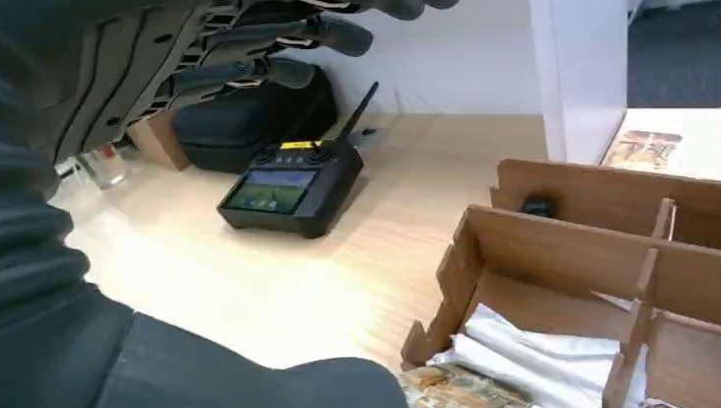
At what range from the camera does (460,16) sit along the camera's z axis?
1.856ft

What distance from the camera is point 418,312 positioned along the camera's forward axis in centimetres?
37.2

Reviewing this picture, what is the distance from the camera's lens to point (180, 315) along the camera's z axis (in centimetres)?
45.5

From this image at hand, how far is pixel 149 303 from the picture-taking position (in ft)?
1.600

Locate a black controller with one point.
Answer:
[284, 189]

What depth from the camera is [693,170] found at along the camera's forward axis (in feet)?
1.399

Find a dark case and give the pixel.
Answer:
(251, 121)
